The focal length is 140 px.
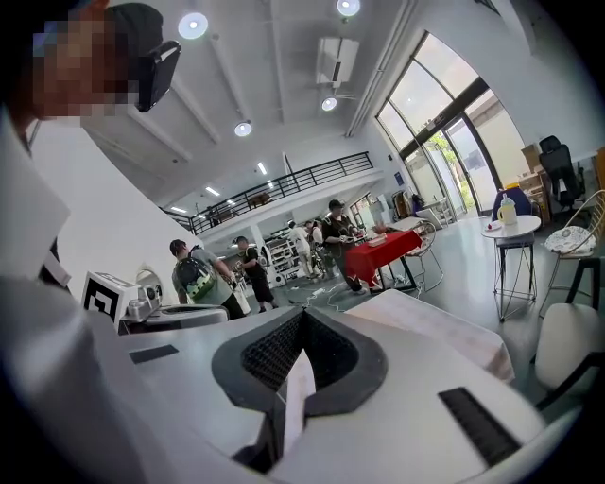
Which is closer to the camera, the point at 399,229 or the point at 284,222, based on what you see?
the point at 399,229

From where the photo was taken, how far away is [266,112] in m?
4.11

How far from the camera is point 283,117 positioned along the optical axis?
4.50m

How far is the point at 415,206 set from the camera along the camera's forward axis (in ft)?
11.49

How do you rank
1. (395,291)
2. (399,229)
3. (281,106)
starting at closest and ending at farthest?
(395,291)
(399,229)
(281,106)

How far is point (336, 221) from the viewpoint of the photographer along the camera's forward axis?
2.12m

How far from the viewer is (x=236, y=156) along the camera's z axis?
5121 millimetres

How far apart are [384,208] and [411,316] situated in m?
5.35

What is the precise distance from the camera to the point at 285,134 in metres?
5.04

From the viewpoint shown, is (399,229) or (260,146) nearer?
(399,229)

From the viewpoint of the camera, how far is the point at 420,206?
11.127 feet

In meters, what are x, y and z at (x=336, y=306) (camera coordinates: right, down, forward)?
(0.479, 1.055, 2.004)

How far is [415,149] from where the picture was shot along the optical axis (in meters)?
3.19

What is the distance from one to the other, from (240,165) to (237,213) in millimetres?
1995

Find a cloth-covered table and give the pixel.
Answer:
(445,331)

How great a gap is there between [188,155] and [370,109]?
7.21 m

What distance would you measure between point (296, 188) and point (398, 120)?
4.14 m

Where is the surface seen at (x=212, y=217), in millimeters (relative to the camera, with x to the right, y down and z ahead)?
(-3558, -729, 4972)
